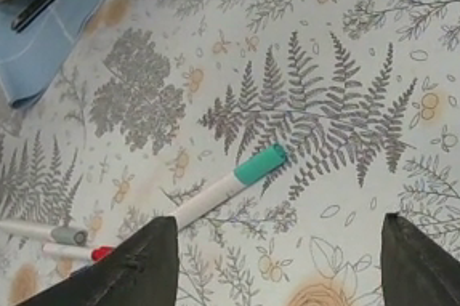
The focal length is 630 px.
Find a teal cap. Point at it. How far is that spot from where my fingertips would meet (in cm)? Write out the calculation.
Where the fingertips would meet: pixel (280, 230), depth ≈ 14.9 cm
Teal cap: pixel (270, 159), depth ≈ 35.6 cm
Ahead = object depth − fingertip depth = 35.6 − 14.9 = 20.7 cm
Right of the fingertips ≈ -0.8 cm
Down from the fingertips ≈ -1.4 cm
Distance = √(ahead² + right² + down²) = √(20.7² + (-0.8)² + (-1.4)²) = 20.8 cm
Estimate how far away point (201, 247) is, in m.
0.382
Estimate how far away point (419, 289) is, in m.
0.106
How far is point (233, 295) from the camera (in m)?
0.355
